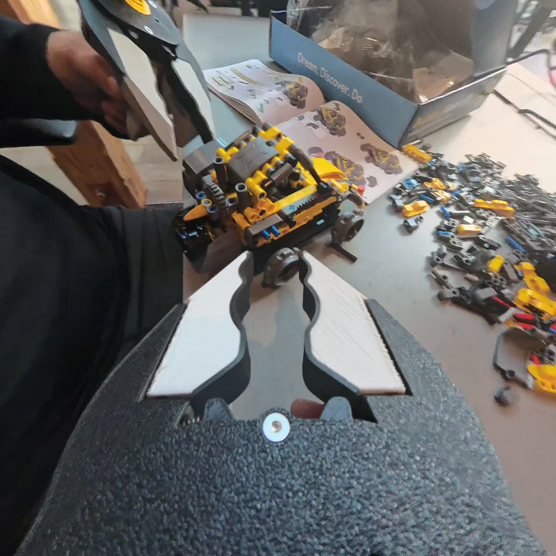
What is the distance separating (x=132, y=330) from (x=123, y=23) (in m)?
0.287

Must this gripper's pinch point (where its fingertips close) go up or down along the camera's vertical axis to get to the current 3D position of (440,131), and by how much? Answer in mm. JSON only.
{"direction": "up", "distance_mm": 219}

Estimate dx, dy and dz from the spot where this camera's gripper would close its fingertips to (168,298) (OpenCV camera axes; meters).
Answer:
(-0.146, 0.041, 0.160)

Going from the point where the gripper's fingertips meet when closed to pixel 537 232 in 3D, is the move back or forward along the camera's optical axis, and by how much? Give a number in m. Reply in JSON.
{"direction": "forward", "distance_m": 0.110}

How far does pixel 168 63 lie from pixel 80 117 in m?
0.146

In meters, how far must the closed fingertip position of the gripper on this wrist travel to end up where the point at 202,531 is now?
0.128

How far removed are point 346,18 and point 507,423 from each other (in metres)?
0.534

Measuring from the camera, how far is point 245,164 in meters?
0.165

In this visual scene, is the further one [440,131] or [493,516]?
[440,131]

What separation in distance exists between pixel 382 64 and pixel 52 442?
23.60 inches

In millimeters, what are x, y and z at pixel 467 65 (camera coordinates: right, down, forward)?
(259, -290, 319)

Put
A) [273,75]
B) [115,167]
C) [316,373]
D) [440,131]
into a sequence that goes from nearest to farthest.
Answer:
[316,373] < [440,131] < [273,75] < [115,167]

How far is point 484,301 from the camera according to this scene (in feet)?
0.707

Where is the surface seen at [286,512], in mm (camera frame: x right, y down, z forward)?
(1, 40, 40)

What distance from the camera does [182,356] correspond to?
0.236 ft

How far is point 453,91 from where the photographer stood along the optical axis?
30.7cm

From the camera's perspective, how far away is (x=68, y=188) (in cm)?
117.6

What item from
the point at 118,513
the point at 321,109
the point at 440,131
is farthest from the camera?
the point at 440,131

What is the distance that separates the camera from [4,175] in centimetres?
21.0

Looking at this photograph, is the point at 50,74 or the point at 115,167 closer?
the point at 50,74

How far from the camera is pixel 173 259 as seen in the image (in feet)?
1.117

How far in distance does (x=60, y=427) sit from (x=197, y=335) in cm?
24.6

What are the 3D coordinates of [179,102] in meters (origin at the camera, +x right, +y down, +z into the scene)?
(-0.097, -0.174, 0.230)

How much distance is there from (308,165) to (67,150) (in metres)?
1.021

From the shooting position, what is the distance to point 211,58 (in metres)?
0.425

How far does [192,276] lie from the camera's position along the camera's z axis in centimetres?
21.0

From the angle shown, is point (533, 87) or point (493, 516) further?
point (533, 87)
